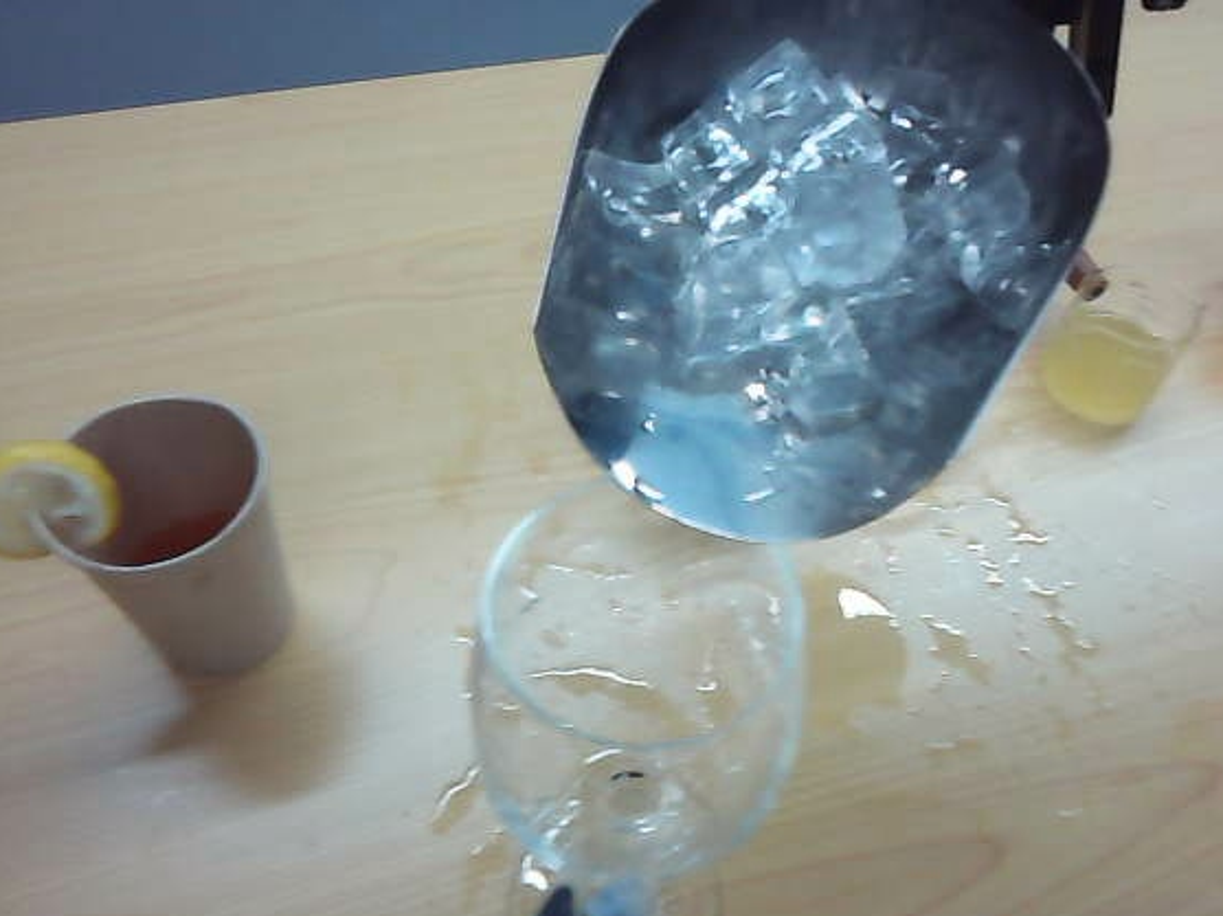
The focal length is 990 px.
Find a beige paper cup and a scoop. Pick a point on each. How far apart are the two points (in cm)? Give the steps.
Beige paper cup: at (189, 565), depth ≈ 32.6 cm
Scoop: at (712, 462), depth ≈ 20.3 cm
Offset in the image plane ≈ 16.8 cm
Depth offset = 32.6 - 20.3 = 12.3 cm
Distance = √(offset in the image plane² + depth offset²) = √(16.8² + 12.3²) = 20.8 cm
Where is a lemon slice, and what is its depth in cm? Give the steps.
Position in the image: (53, 482)
Edges: (40, 442), (40, 554)
Apparent size = 554 - 442 = 112 px
Physical size ≈ 3.7 cm
Depth = focal length × physical size / apparent size = 990 × 3.7 / 112 = 32.7 cm
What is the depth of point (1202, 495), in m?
0.496
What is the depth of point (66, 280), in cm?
52.4
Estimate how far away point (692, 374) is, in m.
0.212
